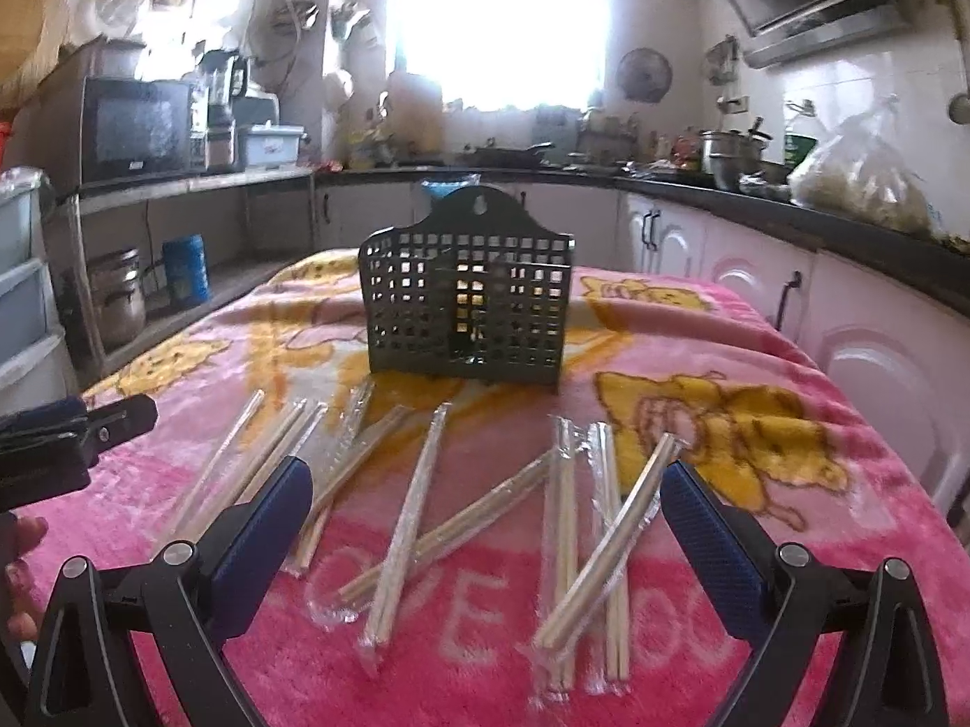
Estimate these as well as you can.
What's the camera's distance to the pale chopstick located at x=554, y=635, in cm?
around 15.4 cm
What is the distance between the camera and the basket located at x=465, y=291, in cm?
around 35.6 cm
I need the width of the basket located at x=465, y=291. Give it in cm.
around 17.5 cm
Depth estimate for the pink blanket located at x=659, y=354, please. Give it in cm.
around 43.1 cm
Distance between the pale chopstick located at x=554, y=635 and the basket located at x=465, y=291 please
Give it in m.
around 0.269 m
